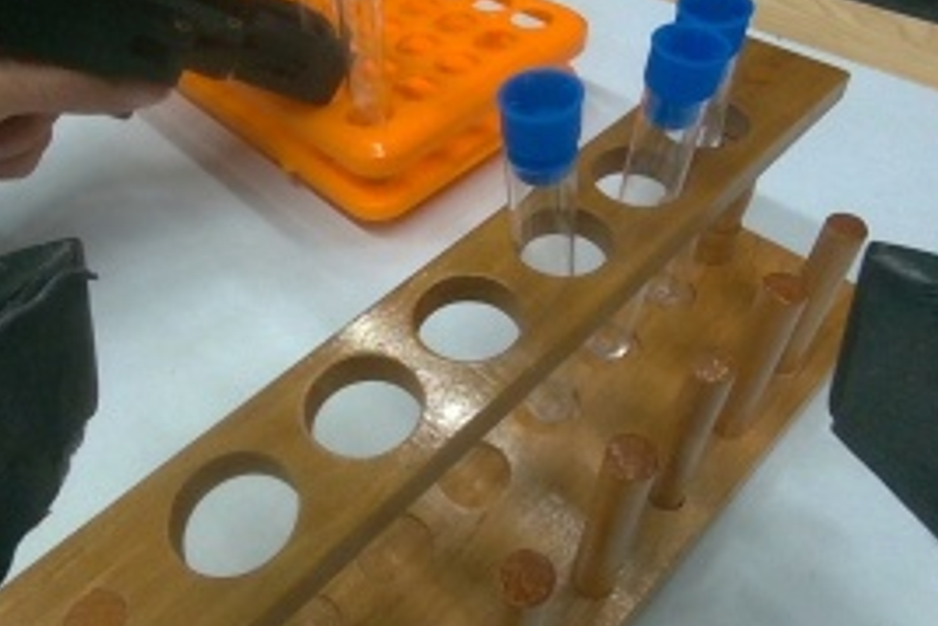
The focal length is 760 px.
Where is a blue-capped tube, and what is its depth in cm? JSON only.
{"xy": [540, 96], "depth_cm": 14.9}
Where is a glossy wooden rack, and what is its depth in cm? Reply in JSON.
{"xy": [425, 557], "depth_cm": 19.3}
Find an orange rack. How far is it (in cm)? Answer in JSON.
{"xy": [474, 29], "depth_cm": 31.4}
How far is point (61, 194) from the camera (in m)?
0.338
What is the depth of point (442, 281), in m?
0.166
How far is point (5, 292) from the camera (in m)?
0.073
